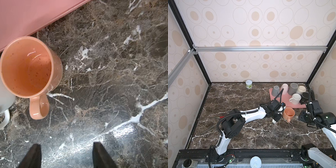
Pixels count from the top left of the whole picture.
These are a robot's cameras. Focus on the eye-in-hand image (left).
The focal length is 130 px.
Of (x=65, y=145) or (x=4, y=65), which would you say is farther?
(x=65, y=145)

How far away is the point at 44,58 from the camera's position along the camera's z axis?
10.55 inches

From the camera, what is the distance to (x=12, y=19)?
0.904 feet

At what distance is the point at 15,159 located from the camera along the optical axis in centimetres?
28.4

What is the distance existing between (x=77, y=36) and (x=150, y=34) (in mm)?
144

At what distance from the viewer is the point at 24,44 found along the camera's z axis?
20.0cm

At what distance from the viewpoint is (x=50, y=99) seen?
0.917ft

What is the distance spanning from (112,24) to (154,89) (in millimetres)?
148

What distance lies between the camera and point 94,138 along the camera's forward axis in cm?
27.8

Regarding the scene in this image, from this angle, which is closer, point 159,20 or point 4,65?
point 4,65

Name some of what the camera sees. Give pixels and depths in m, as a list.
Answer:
- marble tabletop (118, 136): 0.277 m

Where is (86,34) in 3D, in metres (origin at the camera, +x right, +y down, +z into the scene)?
(0.003, -0.100, 0.274)

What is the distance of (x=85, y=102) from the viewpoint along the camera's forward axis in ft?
0.910

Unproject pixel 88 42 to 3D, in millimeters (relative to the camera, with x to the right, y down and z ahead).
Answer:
(8, -84, 274)

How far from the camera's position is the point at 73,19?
275 mm

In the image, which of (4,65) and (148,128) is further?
(148,128)

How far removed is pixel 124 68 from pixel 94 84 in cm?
6.7

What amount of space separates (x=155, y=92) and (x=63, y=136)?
203mm
